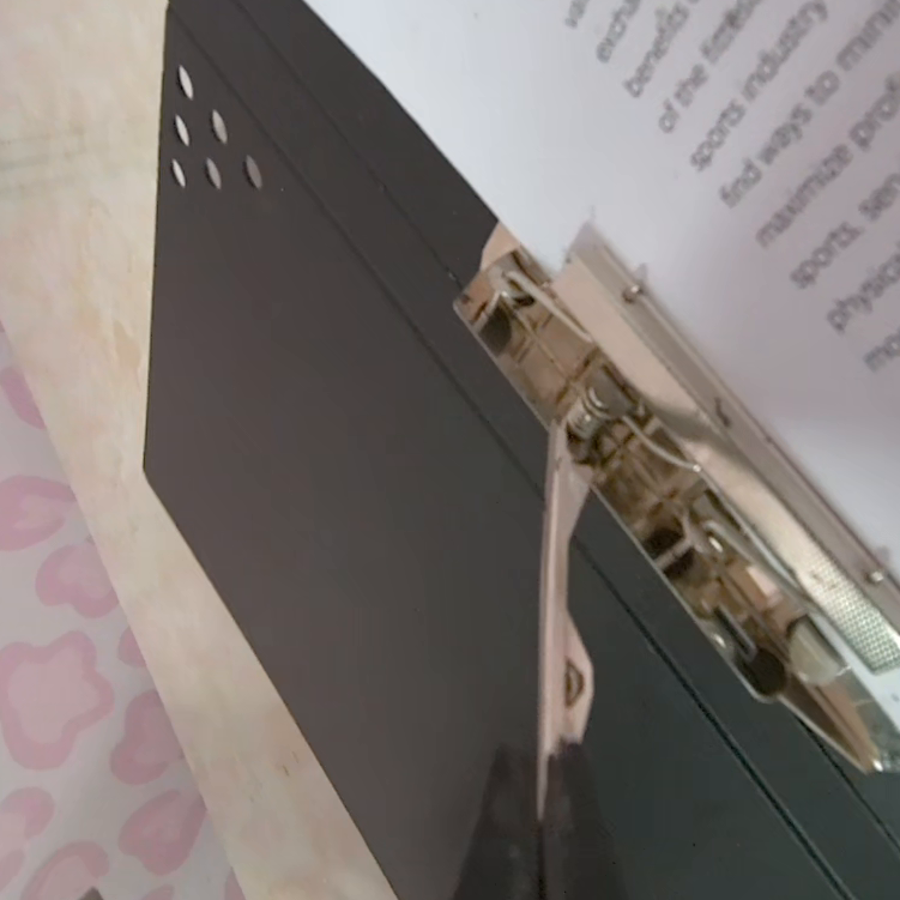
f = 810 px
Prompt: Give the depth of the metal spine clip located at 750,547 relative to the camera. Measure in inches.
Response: ~5.0 in.

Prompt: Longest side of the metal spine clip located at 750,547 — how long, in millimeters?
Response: ~94 mm.

